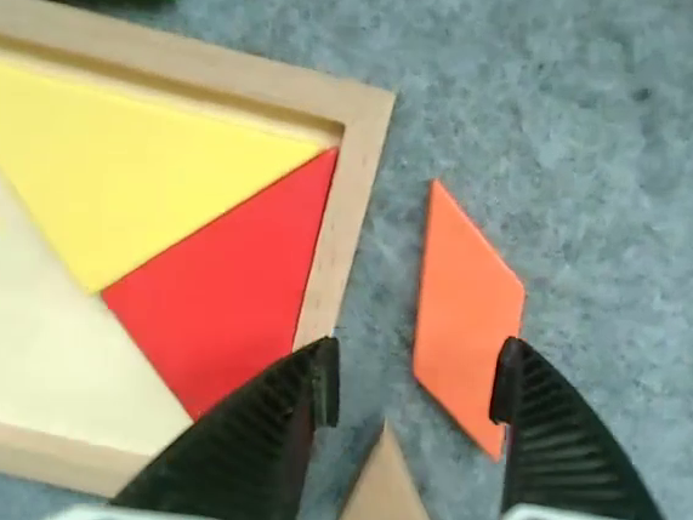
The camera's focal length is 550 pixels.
- Compute the depth of the orange parallelogram at pixel <465, 304> in camera coordinates.
A) 44 centimetres B) 24 centimetres C) 80 centimetres D) 13 centimetres
- D
- The tan triangle at pixel <386, 506> is less than 27 centimetres from camera, true?
A) Yes B) No
- A
- depth from camera for the surface at <41, 340>
A) 42 centimetres B) 69 centimetres C) 25 centimetres D) 15 centimetres
- D
- If I'm looking through this camera, how far away is the surface at <558, 79>?
A) 13 centimetres B) 54 centimetres C) 6 centimetres D) 26 centimetres
- A
- Where along the depth axis is the surface at <180, 407>, counting from the camera?
A) 9 centimetres B) 15 centimetres C) 5 centimetres D) 27 centimetres
- B
- How far from the camera would you say the surface at <165, 115> is?
A) 52 centimetres B) 26 centimetres C) 13 centimetres
- C
- Depth estimate for the surface at <486, 388>, please.
A) 14 centimetres B) 28 centimetres C) 114 centimetres D) 56 centimetres
- A
- Does the surface at <677, 423> fall at a range of less than 7 centimetres from the camera?
A) Yes B) No
- B
